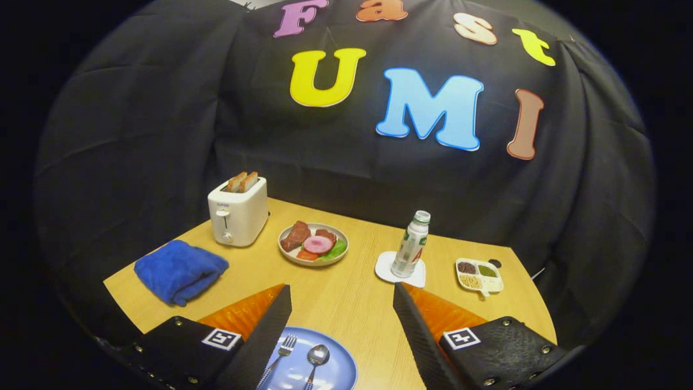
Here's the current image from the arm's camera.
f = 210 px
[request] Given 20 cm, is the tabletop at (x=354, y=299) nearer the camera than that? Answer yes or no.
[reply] no
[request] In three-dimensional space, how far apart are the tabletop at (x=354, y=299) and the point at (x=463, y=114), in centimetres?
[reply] around 69.8 cm
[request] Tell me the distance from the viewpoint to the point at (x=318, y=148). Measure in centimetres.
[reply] around 77.3 cm
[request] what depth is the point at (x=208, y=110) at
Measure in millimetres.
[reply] around 777 mm
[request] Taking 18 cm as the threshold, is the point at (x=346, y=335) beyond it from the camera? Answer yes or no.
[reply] yes
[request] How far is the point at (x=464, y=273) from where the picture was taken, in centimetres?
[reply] around 49.7 cm
